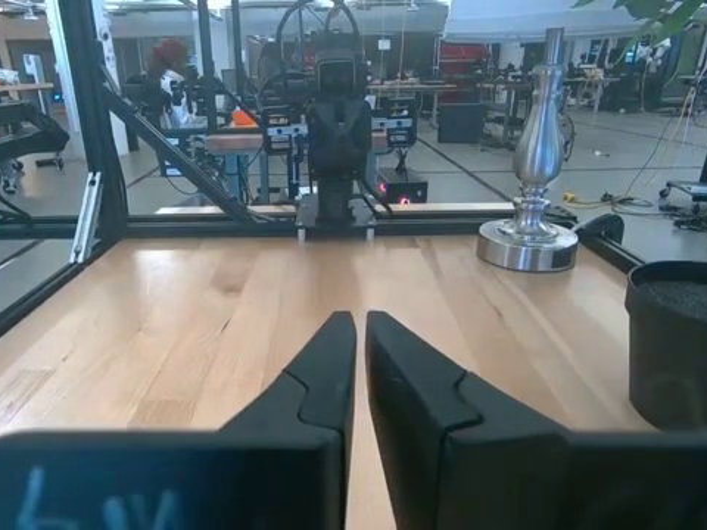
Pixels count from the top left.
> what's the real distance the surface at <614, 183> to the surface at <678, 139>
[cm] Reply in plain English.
Measured in 3D, the distance from the surface at <614, 183> to the surface at <678, 139> is 73.9 centimeters.
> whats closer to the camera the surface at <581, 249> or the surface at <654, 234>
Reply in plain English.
Comparing the surface at <581, 249> and the surface at <654, 234>, the smaller distance from the camera belongs to the surface at <581, 249>.
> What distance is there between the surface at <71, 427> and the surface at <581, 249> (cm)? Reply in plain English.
The 3D distance between the surface at <71, 427> and the surface at <581, 249> comes to 66.9 centimeters.
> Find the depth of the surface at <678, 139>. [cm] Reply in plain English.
Along the camera's viewing axis, the surface at <678, 139> is 456.6 centimeters out.
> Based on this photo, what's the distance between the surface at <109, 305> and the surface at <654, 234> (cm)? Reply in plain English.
A string stretched from the surface at <109, 305> to the surface at <654, 234> would measure 389.7 centimeters.
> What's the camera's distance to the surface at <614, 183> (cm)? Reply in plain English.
The distance from the camera to the surface at <614, 183> comes out to 446.9 centimeters.
